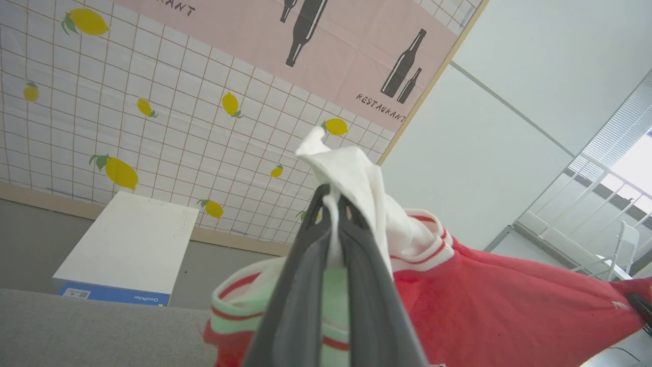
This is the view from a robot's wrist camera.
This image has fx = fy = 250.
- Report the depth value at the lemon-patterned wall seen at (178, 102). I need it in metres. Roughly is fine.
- about 0.60 metres
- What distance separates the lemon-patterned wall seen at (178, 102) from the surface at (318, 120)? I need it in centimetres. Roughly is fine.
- about 35 centimetres
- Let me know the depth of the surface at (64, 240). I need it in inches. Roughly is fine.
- about 26 inches
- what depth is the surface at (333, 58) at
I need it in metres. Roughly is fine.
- about 0.62 metres
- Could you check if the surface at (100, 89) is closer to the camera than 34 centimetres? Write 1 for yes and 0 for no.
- 0
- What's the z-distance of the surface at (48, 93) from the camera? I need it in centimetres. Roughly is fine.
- about 53 centimetres
